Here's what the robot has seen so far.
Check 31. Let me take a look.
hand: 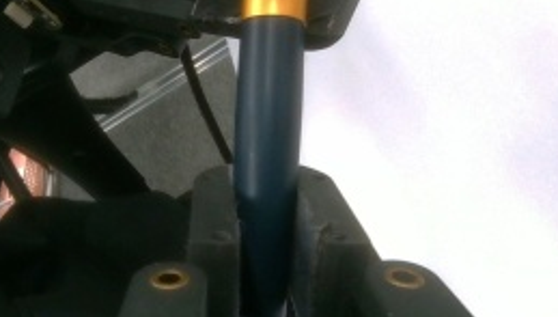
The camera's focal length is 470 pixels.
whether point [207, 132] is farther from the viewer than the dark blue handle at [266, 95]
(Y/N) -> Y
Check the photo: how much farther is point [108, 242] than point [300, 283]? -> 0.278 m
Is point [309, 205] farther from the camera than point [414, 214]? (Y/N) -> N
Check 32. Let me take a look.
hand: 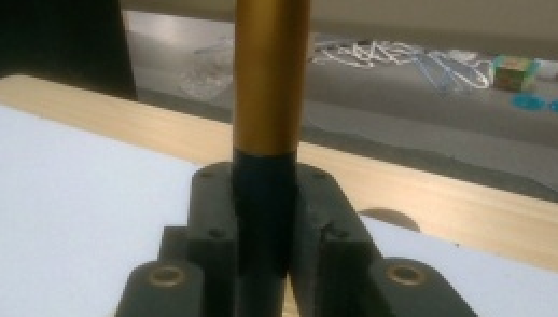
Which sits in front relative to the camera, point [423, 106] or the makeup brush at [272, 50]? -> The makeup brush at [272, 50]
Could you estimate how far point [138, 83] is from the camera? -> 2.047 m
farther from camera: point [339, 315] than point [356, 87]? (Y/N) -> N
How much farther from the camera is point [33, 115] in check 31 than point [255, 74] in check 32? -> 0.339 m
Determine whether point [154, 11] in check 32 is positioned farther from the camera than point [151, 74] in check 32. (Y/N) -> N
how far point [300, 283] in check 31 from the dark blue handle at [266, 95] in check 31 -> 0.035 m
